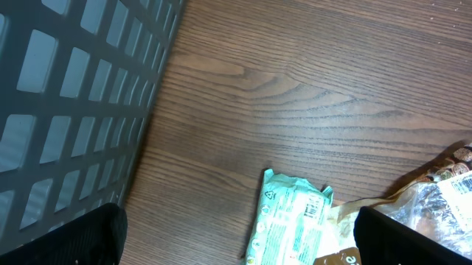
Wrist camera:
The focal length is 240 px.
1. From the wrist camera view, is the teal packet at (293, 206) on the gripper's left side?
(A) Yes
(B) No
(B)
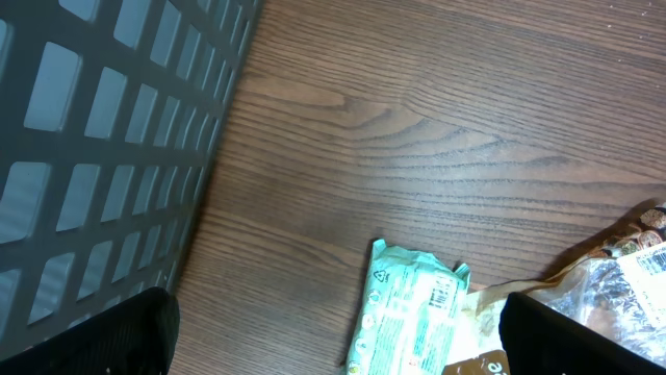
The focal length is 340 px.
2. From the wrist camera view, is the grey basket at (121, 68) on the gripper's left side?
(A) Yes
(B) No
(A)
